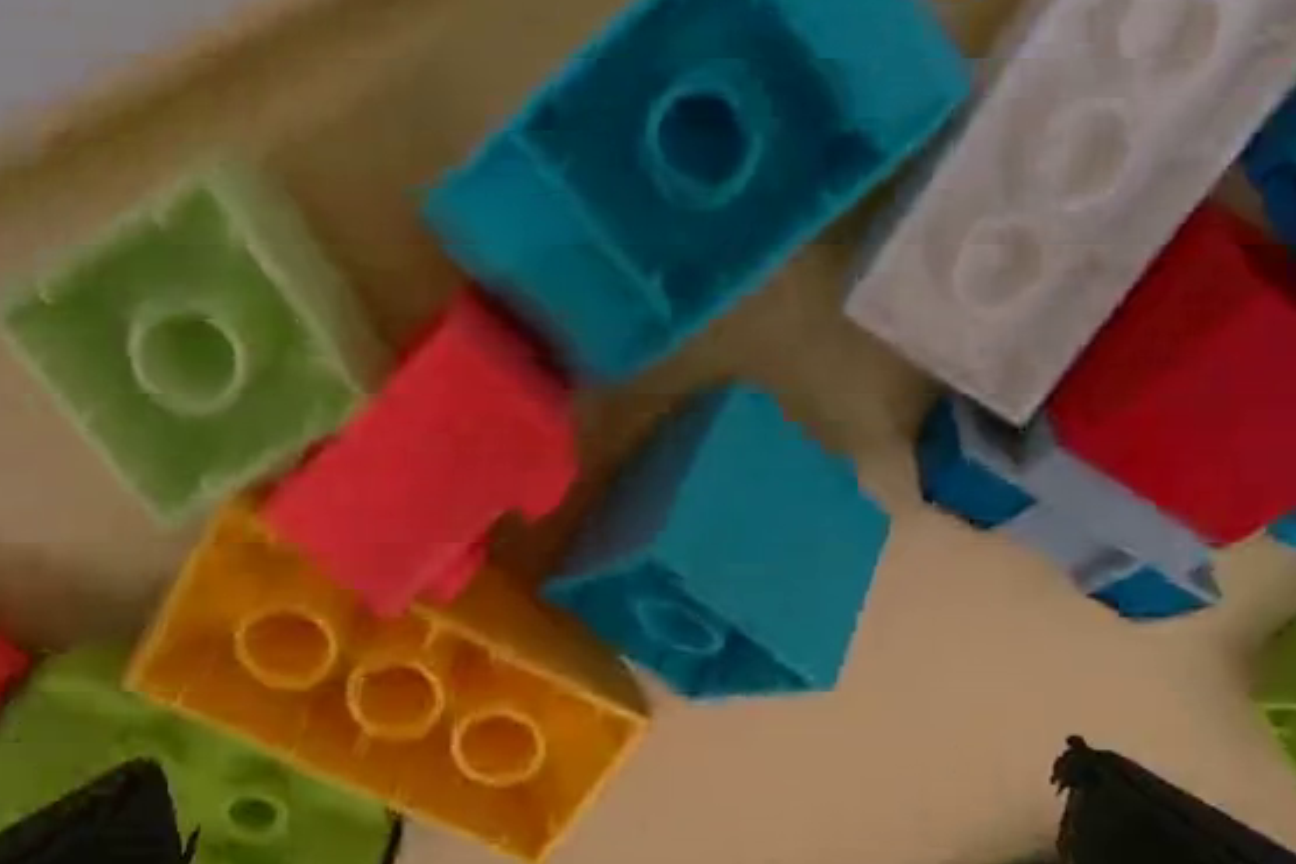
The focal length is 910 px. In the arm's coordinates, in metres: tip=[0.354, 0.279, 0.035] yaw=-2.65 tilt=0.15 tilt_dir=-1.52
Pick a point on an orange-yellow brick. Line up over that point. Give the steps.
Orange-yellow brick: pixel (397, 706)
Going straight down, the gripper lands at: (603, 635)
Gap right in the image ≈ -0.029 m
Gap up in the image ≈ -0.007 m
Image right, in the arm's axes = (cos(yaw), sin(yaw)) = (cos(-2.65), sin(-2.65)) = (-0.882, -0.472)
Image up, in the arm's axes = (-sin(yaw), cos(yaw)) = (0.472, -0.882)
Move = gap right · image right + gap up · image up = -0.029 · (-0.882, -0.472) + (-0.007) · (0.472, -0.882) = (0.022, 0.020) m
Goal = tip + move = (0.354, 0.279) + (0.022, 0.020) = (0.376, 0.299) m
Distance to move = √(0.022² + 0.020²) = 0.030 m
Already lined up (within 0.02 m)? 0.030 ≥ 0.02, so no
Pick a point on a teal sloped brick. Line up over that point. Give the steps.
Teal sloped brick: pixel (726, 543)
Going straight down, the gripper lands at: (603, 635)
Gap right in the image ≈ 0.016 m
Gap up in the image ≈ 0.019 m
Image right, in the arm's axes = (cos(yaw), sin(yaw)) = (cos(-2.65), sin(-2.65)) = (-0.882, -0.472)
Image up, in the arm's axes = (-sin(yaw), cos(yaw)) = (0.472, -0.882)
Move = gap right · image right + gap up · image up = 0.016 · (-0.882, -0.472) + 0.019 · (0.472, -0.882) = (-0.005, -0.024) m
Goal = tip + move = (0.354, 0.279) + (-0.005, -0.024) = (0.349, 0.255) m
Distance to move = √((-0.005)² + (-0.024)²) = 0.025 m
Already lined up (within 0.02 m)? 0.025 ≥ 0.02, so no
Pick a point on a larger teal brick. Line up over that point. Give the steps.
Larger teal brick: pixel (698, 136)
Going straight down, the gripper lands at: (603, 635)
Gap right in the image ≈ 0.011 m
Gap up in the image ≈ 0.068 m
Image right, in the arm's axes = (cos(yaw), sin(yaw)) = (cos(-2.65), sin(-2.65)) = (-0.882, -0.472)
Image up, in the arm's axes = (-sin(yaw), cos(yaw)) = (0.472, -0.882)
Move = gap right · image right + gap up · image up = 0.011 · (-0.882, -0.472) + 0.068 · (0.472, -0.882) = (0.022, -0.065) m
Goal = tip + move = (0.354, 0.279) + (0.022, -0.065) = (0.376, 0.214) m
Distance to move = √(0.022² + (-0.065)²) = 0.069 m
Already lined up (within 0.02 m)? 0.069 ≥ 0.02, so no
